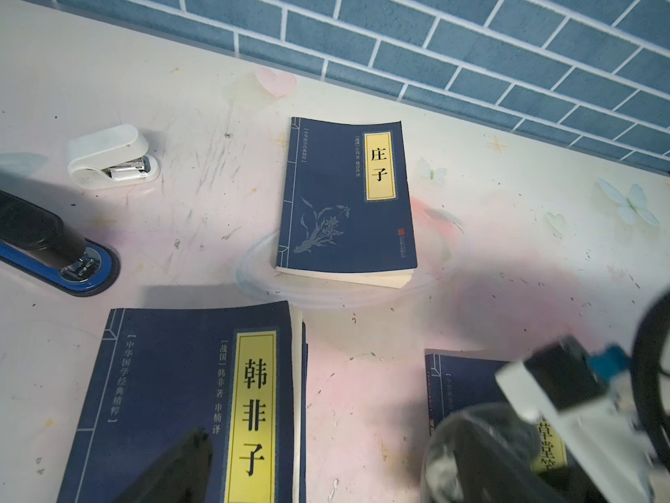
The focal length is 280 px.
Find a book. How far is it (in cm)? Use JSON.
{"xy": [346, 219], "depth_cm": 28.3}
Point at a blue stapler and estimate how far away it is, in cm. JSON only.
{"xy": [33, 226], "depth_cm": 17.6}
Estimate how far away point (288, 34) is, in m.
0.371
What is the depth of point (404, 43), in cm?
37.5
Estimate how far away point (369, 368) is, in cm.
25.1
